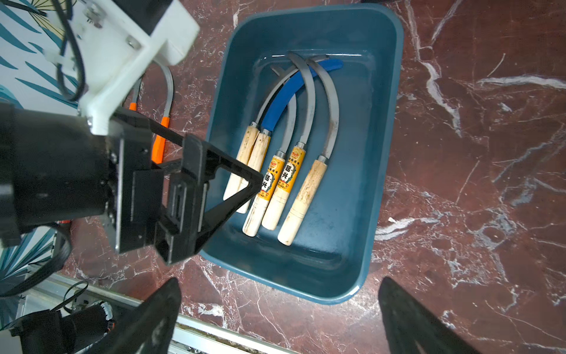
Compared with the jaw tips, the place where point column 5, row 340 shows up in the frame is lower.
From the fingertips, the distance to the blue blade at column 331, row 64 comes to 33 cm.
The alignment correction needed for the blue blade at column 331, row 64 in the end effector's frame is 9 cm right and 9 cm up.
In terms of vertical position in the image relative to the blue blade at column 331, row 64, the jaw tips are further down.
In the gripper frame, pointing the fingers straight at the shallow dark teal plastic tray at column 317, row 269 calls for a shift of 6 cm right and 16 cm down.
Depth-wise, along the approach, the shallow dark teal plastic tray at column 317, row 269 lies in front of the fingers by 14 cm.
